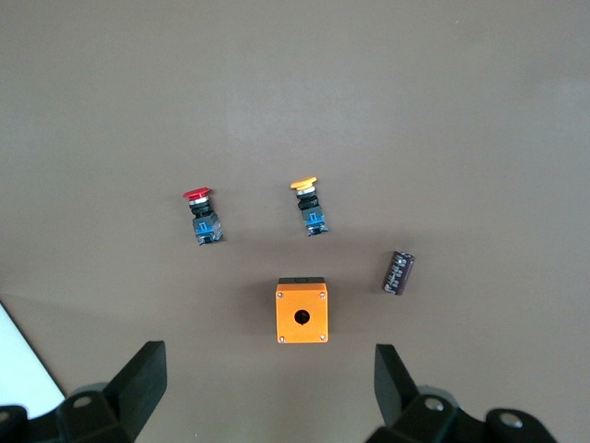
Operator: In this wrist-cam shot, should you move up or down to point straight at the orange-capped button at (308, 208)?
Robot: up
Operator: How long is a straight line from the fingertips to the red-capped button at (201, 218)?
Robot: 0.373 m
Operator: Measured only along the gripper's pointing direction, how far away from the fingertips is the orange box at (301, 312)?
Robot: 0.338 m
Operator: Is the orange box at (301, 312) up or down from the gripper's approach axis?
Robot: down
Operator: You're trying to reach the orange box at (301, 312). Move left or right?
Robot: right
